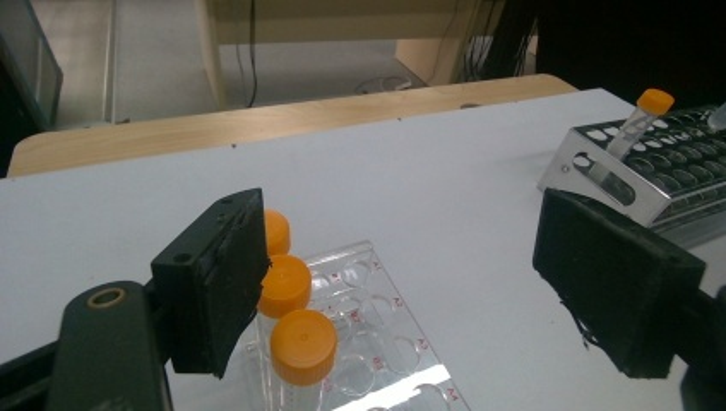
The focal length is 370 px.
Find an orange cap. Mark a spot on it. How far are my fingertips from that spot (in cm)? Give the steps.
Where the fingertips would meet: pixel (395, 212), depth: about 11.2 cm
Orange cap: pixel (303, 338), depth: about 11.4 cm
Forward = object depth - fingertip depth = 11.4 - 11.2 = 0.2 cm
Right of the fingertips: about -2.8 cm
Down from the fingertips: about 3.9 cm
Distance = sqrt(forward^2 + right^2 + down^2) = sqrt(0.2^2 + (-2.8)^2 + 3.9^2) = 4.8 cm
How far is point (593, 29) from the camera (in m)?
1.200
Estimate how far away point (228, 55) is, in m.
1.526
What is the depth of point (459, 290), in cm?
28.4
